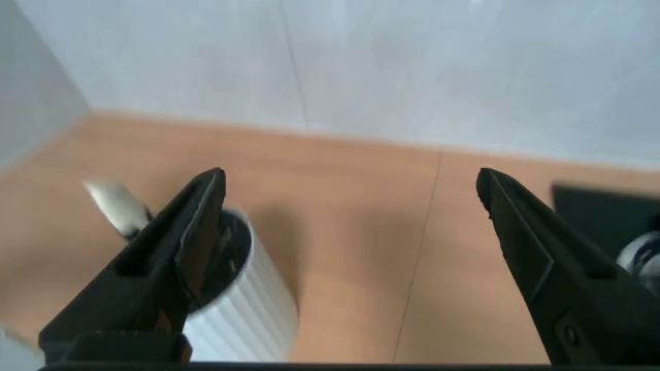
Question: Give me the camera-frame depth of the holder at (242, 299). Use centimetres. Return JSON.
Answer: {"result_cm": 32.7}

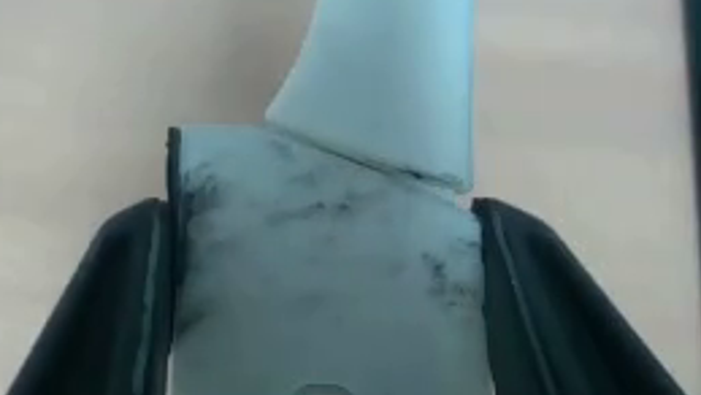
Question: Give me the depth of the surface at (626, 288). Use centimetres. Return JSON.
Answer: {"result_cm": 36.3}

